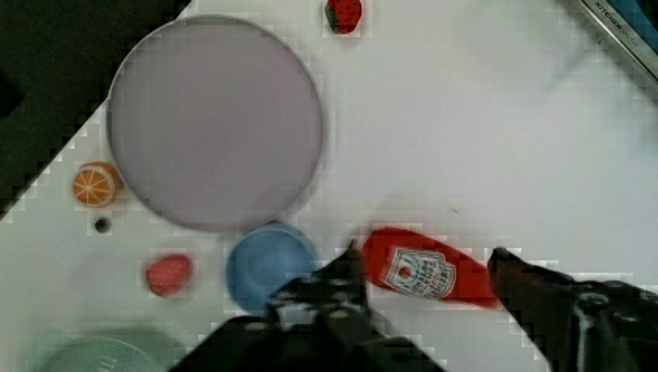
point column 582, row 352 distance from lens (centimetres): 12
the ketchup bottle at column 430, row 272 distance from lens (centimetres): 55
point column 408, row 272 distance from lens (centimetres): 55
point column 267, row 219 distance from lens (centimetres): 57
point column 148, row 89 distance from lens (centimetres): 55
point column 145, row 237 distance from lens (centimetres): 58
